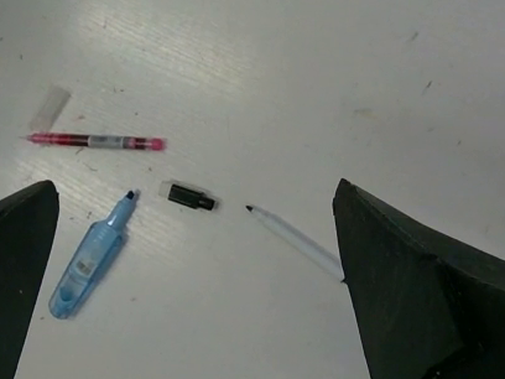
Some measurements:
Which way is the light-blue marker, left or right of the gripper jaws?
Looks like left.
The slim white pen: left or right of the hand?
My answer: right.
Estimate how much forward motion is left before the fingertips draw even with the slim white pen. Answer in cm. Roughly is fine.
I'd say 8 cm.
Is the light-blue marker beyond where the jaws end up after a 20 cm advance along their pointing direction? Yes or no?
no
